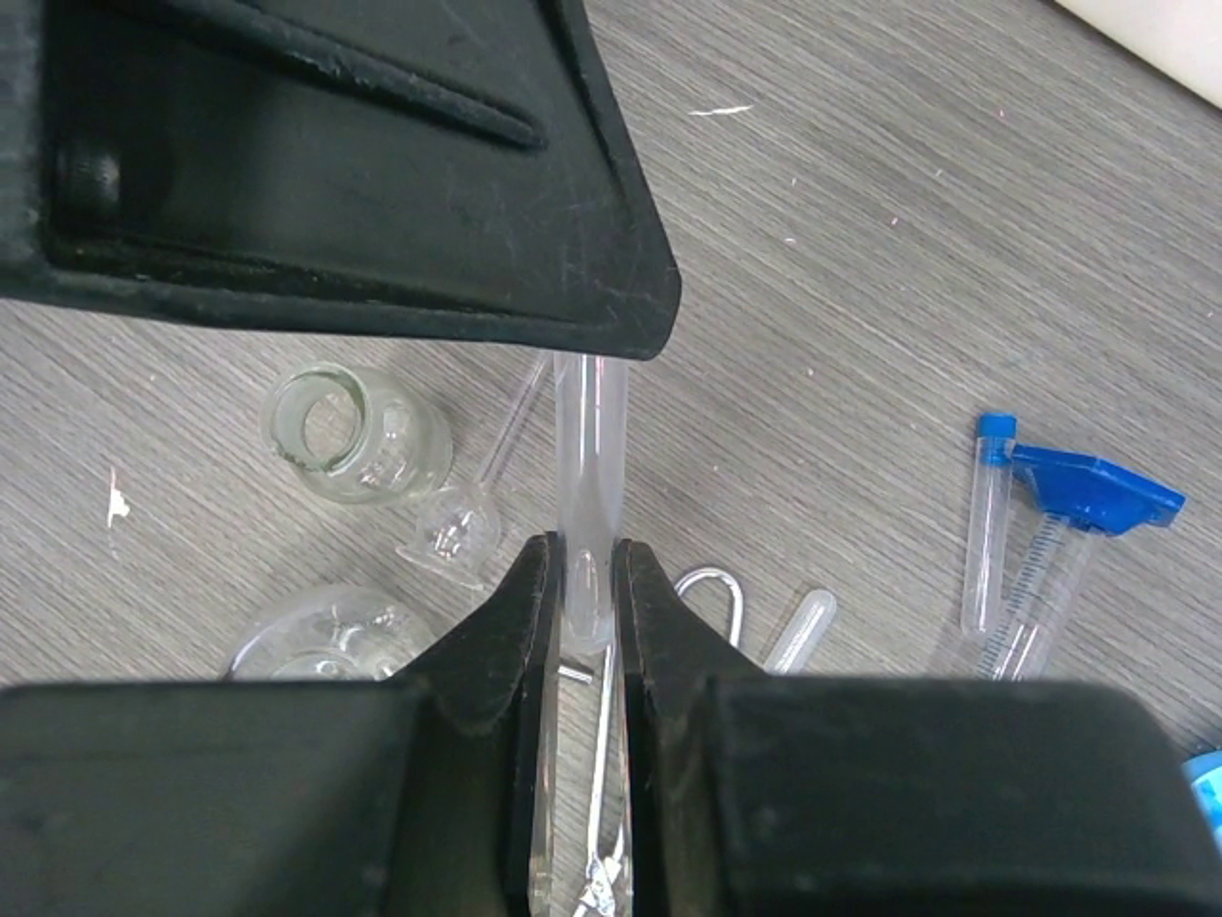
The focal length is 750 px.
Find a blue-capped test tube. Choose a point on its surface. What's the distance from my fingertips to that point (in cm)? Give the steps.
Where the fingertips would meet: pixel (589, 557), depth: about 14.9 cm
Blue-capped test tube: pixel (995, 428), depth: about 27.8 cm
Ahead = object depth - fingertip depth = 27.8 - 14.9 = 12.9 cm
Right of the fingertips: about 15.0 cm
Down from the fingertips: about -3.2 cm
Straight-line distance = sqrt(ahead^2 + right^2 + down^2) = sqrt(12.9^2 + 15.0^2 + (-3.2)^2) = 20.0 cm
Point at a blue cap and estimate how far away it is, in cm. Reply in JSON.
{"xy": [1104, 497], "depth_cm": 24.1}
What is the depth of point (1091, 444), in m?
0.29
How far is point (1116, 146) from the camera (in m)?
0.30
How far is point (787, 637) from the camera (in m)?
0.28
